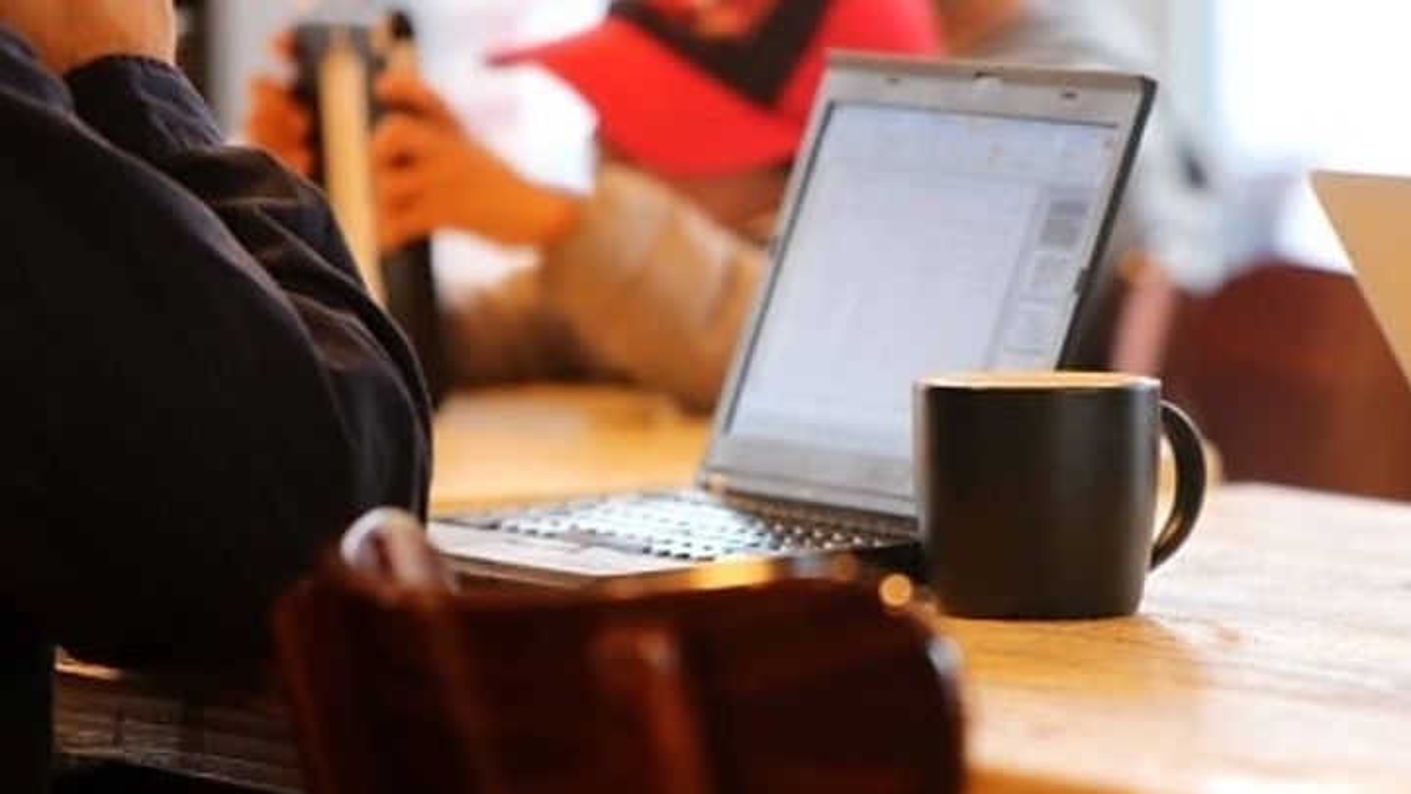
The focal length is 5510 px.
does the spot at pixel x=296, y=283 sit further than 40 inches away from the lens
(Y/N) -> Y.
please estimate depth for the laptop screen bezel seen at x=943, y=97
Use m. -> 2.443 meters.
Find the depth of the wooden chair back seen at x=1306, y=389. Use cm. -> 346.6 centimeters.
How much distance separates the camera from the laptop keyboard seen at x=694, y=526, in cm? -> 237.8 centimeters.
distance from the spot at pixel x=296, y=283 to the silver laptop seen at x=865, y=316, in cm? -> 34.5 centimeters.
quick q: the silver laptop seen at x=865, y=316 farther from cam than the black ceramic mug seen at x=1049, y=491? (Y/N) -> Y.
